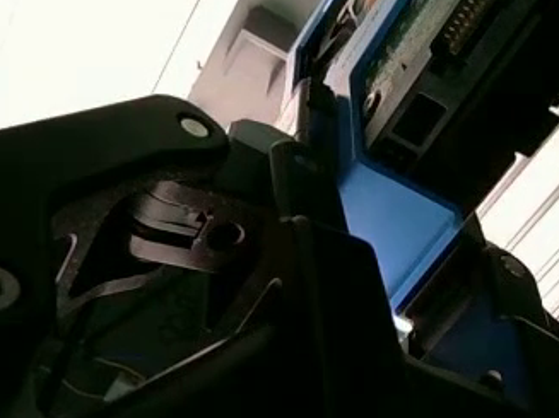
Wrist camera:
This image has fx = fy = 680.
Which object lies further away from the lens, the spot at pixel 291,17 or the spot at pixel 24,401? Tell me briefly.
The spot at pixel 291,17 is the more distant one.
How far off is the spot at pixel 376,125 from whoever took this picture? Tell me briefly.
5.3 inches.
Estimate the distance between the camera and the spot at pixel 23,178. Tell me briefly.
3.4 inches or so.
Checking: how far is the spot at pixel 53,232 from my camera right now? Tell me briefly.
Roughly 3.4 inches from the viewpoint.
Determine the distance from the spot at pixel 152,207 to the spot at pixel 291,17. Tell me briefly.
Straight line: 14.1 inches.
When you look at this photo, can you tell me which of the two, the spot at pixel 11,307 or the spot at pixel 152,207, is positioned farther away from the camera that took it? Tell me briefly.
The spot at pixel 152,207 lies farther out.
